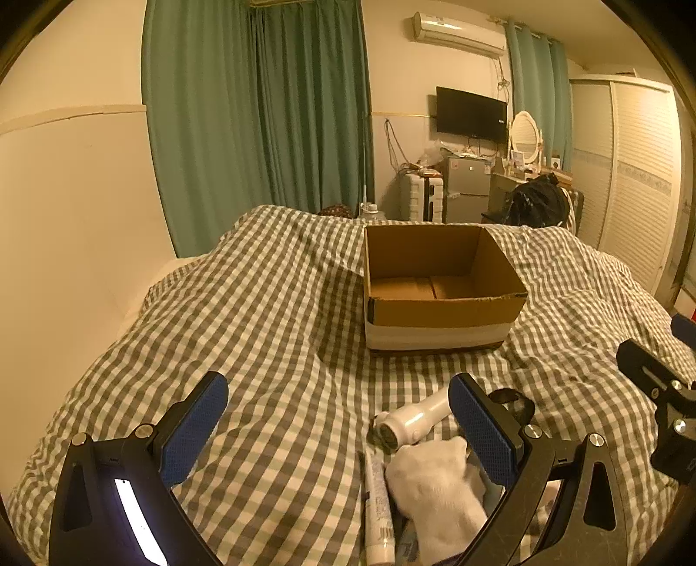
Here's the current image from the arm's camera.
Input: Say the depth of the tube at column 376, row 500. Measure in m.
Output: about 0.16 m
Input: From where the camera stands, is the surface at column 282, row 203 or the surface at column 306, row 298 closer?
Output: the surface at column 306, row 298
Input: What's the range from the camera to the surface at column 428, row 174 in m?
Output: about 1.78 m
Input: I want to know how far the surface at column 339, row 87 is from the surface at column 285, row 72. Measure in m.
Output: about 0.51 m
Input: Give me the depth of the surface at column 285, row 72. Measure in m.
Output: about 1.71 m
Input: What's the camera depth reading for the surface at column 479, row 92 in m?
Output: about 1.66 m
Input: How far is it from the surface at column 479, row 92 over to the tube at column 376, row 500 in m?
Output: about 2.85 m
